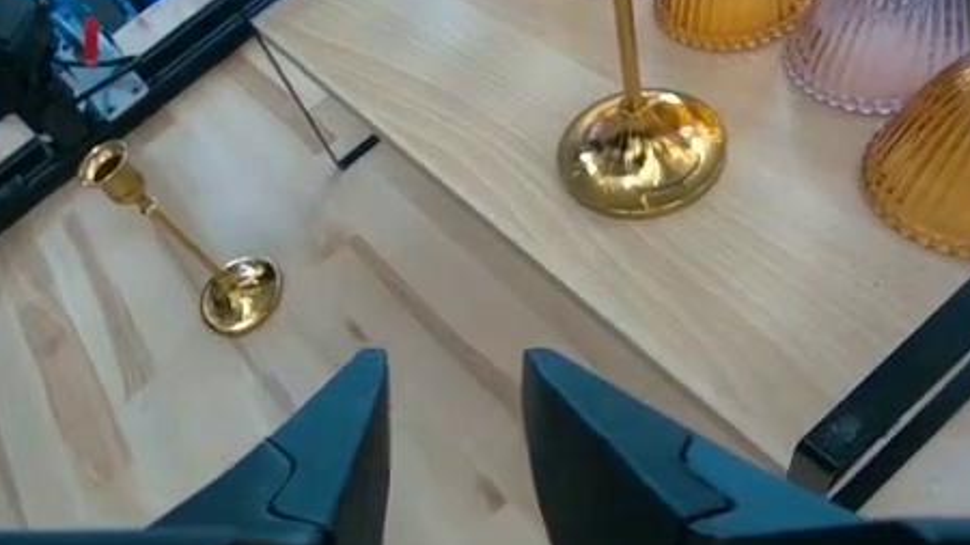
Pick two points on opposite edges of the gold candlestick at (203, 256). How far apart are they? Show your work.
True span ≈ 16.4 cm
Edge pixels: (95, 149), (266, 319)
Span in the image = √((266 − 95)² + (319 − 149)²) = 241 px
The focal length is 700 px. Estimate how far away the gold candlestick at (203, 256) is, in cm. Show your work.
Depth = focal length × true span ÷ span in the image = 700 × 16.4 ÷ 241 = 47.6 cm
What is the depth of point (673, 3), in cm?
31.6
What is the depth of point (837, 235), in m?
0.247
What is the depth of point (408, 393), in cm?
43.6
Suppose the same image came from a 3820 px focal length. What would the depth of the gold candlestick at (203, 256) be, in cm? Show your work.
Depth = focal length × true span ÷ span in the image = 3820 × 16.4 ÷ 241 = 260.0 cm
